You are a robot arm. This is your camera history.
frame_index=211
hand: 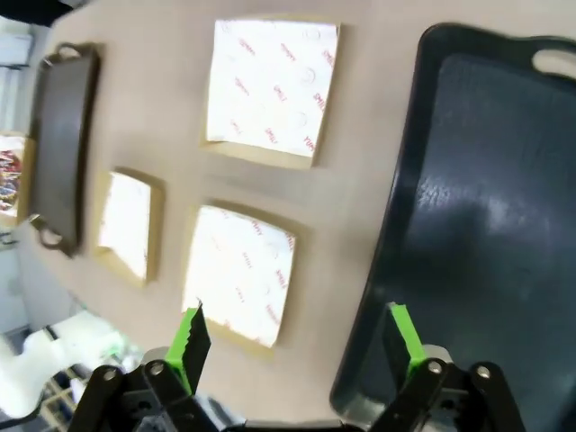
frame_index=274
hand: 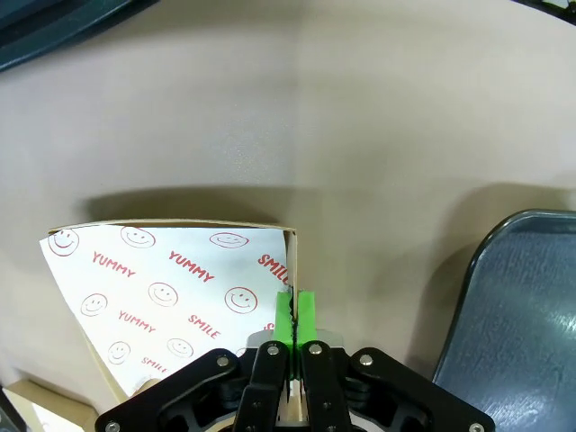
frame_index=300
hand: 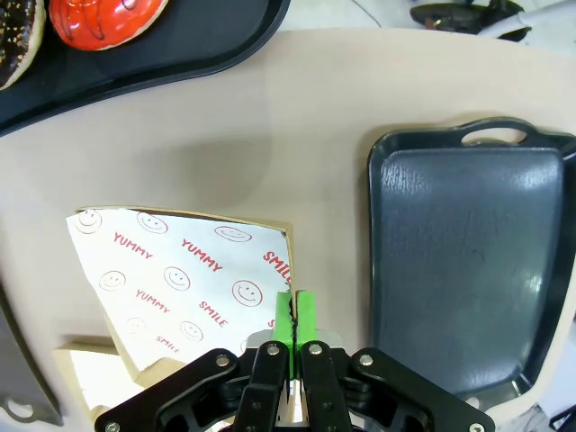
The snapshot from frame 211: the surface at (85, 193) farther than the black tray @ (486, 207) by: 10 in.
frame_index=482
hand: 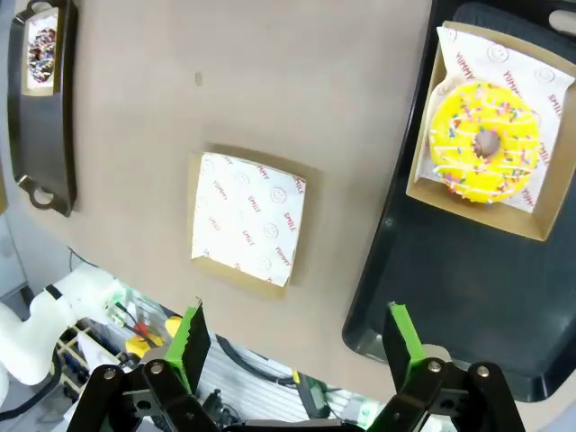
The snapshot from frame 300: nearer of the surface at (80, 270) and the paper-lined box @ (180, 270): The paper-lined box @ (180, 270).
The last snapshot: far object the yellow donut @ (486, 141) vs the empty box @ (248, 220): The empty box.
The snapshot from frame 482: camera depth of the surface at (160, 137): 14 in.
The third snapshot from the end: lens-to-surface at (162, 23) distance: 5 in.
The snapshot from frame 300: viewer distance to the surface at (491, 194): 12 in.
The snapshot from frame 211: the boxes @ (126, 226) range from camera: 17 in.
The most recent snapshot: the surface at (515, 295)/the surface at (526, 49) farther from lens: The surface at (515, 295).
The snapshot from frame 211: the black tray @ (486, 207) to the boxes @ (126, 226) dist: 18 in.
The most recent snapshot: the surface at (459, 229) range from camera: 11 in.
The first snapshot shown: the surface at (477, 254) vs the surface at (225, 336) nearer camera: The surface at (477, 254).
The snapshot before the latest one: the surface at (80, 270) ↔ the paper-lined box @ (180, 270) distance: 10 in.
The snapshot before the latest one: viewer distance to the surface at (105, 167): 11 in.
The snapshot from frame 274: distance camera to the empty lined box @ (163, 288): 6 in.
